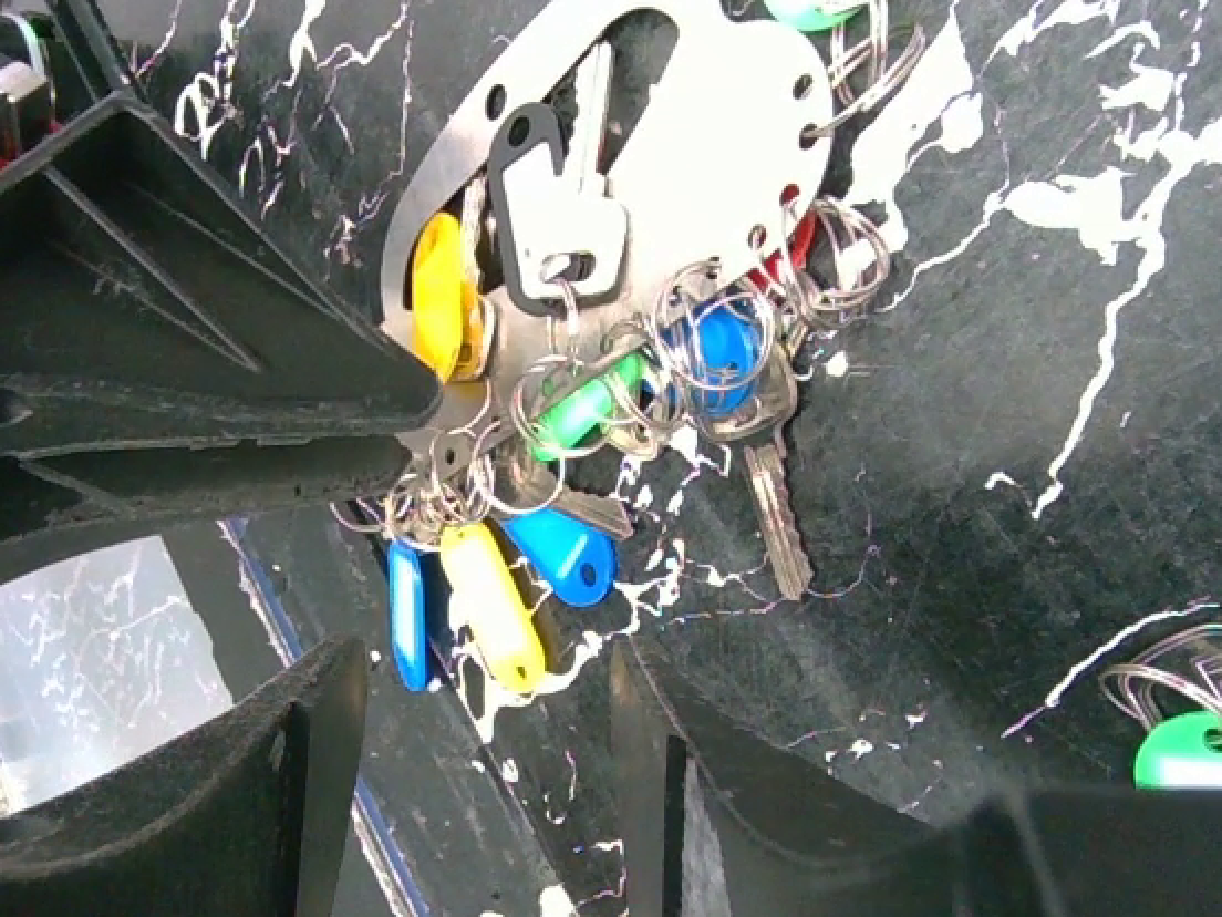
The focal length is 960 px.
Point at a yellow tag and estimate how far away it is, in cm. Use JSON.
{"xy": [474, 570], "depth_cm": 25.0}
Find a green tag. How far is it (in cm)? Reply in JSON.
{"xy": [1192, 758], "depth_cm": 14.2}
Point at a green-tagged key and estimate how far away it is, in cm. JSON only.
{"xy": [587, 408], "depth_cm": 21.4}
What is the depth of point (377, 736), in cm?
31.2
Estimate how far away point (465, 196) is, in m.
0.23
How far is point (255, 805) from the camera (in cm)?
8.7
